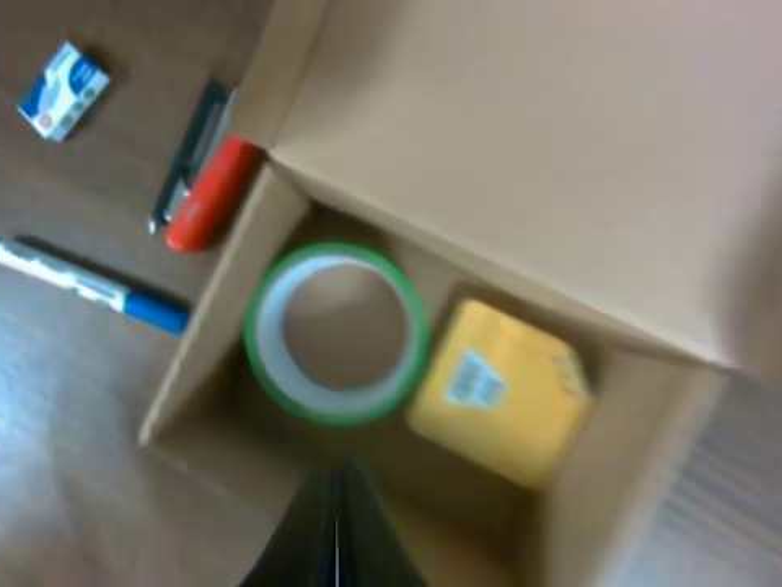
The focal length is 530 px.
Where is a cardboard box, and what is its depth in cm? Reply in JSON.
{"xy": [509, 139], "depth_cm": 19.9}
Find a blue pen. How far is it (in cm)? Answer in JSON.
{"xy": [15, 255], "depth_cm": 32.8}
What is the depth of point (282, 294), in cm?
30.0
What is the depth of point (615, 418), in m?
0.25
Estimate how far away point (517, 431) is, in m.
0.28
